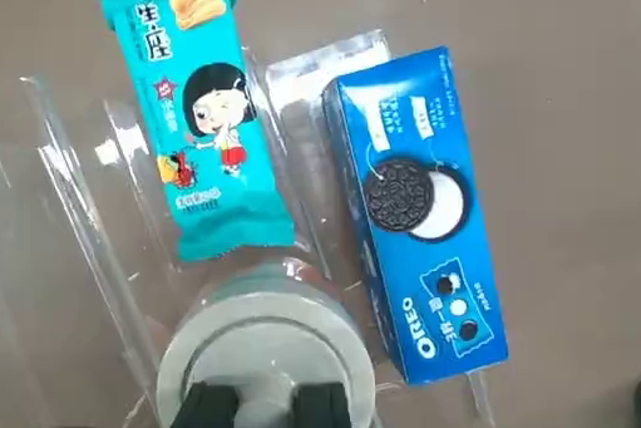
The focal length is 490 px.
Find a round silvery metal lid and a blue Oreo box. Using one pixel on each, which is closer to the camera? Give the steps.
Round silvery metal lid: at (265, 340), depth ≈ 16.0 cm
Blue Oreo box: at (393, 114), depth ≈ 24.7 cm
Depths: 16.0 < 24.7
Closer: round silvery metal lid
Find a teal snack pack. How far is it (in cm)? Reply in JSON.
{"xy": [171, 16], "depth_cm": 19.4}
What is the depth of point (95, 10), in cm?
30.3
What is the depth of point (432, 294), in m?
0.265
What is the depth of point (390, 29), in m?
0.319
